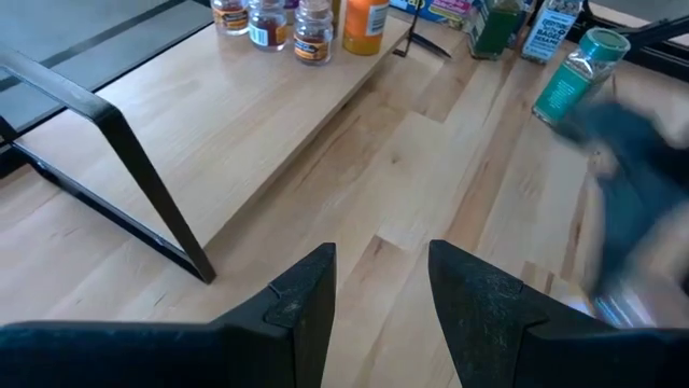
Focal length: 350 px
<question>Would swinging the camera left bring the lid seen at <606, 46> closer to the middle of the image?</question>
<answer>No.</answer>
<question>A point further along the ray from the green-lidded jar seen at <582, 74> past the orange-labelled spice jar seen at <367, 26> lies on which side of the orange-labelled spice jar seen at <367, 26>, right or left?</question>
<answer>Left.</answer>
<question>In a mirrored, selfie-style preview of this shot, which way from the orange-labelled spice jar seen at <367, 26> is the lid: right or left?</question>
<answer>Left.</answer>
<question>If only the right half of the picture were kept, would the green-lidded jar seen at <582, 74> be cropped out?</question>
<answer>No.</answer>
